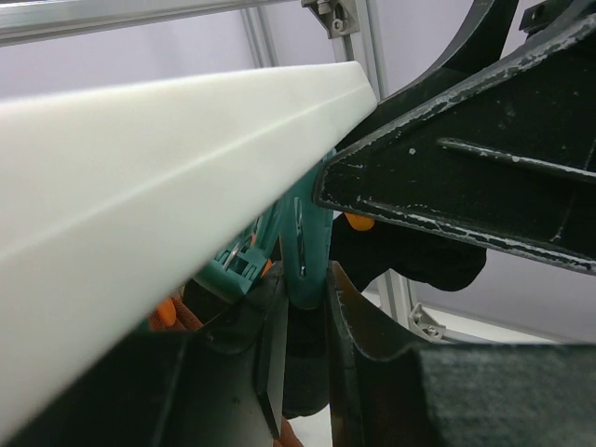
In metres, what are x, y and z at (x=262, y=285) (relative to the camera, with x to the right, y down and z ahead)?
(-0.013, 0.019, 0.116)

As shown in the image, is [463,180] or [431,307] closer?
[463,180]

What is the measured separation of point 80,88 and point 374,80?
35.5cm

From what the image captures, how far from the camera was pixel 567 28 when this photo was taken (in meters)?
0.090

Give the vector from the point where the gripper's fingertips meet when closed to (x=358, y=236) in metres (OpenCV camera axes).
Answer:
(0.030, -0.012, 0.055)

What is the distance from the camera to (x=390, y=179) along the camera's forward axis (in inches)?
3.85

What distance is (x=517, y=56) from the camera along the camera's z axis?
0.093 metres

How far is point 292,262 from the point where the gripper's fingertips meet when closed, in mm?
34

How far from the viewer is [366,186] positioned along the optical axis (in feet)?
0.319

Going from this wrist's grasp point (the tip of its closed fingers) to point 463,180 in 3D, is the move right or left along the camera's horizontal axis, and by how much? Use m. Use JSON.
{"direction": "right", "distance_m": 0.043}

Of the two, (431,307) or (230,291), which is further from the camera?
(431,307)

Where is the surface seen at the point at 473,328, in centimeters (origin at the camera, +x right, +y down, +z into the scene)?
(25.6, 15.6, 54.2)

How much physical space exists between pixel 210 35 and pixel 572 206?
0.621m

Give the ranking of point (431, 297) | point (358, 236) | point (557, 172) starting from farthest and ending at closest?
point (431, 297) > point (358, 236) > point (557, 172)

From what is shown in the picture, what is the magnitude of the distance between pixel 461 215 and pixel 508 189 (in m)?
0.014

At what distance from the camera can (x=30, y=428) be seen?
3.0 cm

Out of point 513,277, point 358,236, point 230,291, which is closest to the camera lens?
point 230,291

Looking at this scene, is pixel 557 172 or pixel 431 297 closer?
pixel 557 172

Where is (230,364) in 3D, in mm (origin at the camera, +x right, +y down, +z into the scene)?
(-9, 17, 44)

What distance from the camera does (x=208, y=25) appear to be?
589 mm

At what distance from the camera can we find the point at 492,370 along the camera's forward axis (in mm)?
32

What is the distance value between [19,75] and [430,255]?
18.53 inches

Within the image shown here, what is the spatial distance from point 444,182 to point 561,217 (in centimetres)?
3.5

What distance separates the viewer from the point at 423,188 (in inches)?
3.88

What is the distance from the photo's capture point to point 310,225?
11.1 cm

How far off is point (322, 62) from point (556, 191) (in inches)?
22.54

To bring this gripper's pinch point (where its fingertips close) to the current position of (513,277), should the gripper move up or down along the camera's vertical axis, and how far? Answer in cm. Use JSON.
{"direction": "down", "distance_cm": 6.6}
